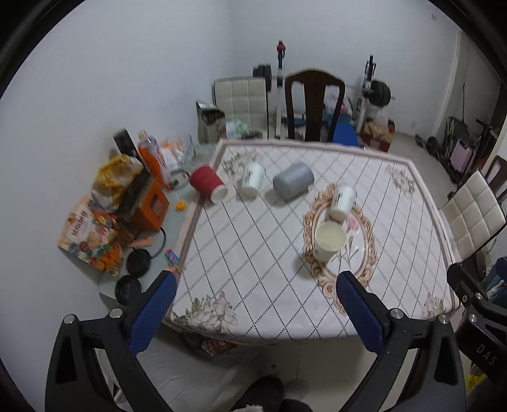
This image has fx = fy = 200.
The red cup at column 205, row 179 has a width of 7.4 centimeters.
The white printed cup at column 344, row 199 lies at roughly 50.3 centimeters from the camera.
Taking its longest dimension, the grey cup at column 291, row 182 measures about 12.2 centimeters.
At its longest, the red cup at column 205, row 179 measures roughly 12.5 centimeters.
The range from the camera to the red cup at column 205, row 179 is 56.1 centimeters.
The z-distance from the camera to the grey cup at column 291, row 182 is 53.4 centimeters.
